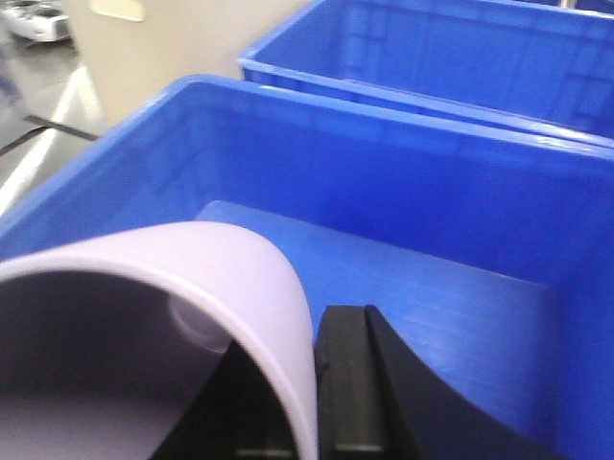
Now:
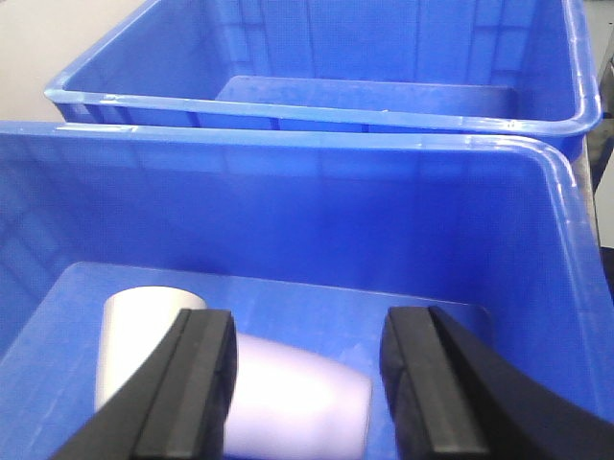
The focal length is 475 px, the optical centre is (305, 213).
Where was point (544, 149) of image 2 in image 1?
out of view
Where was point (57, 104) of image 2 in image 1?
[245, 71]
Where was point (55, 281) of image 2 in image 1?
[201, 210]
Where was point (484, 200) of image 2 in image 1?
[582, 197]
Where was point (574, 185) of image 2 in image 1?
out of view
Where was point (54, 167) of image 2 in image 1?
[241, 116]
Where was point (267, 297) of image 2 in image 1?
[374, 252]
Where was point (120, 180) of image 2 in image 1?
[290, 136]
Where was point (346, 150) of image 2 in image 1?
[485, 140]
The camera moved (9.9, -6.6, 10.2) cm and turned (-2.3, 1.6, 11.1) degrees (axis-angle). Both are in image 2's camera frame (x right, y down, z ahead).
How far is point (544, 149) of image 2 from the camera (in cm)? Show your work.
In image 1: out of view, so can't triangulate
Depth by eye ≈ 28.0 cm
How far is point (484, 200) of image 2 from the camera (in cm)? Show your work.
In image 1: (582, 197)
Lens distortion: small
Corrected for the turn = (582, 197) rotated by (2.3, -1.6, -11.1) degrees = (556, 127)
Parallax in y = 127 - 200 = -73 px
Pixels from centre = 127 - 213 = -86 px
Depth = (focal length · move down - pixels from centre · move ahead) / parallax = (475 · (-6.6) - (-86) · 10.2) / (-73) = (-3135 - (-877.2)) / (-73) = -2257.8 / (-73) = 30.9 cm
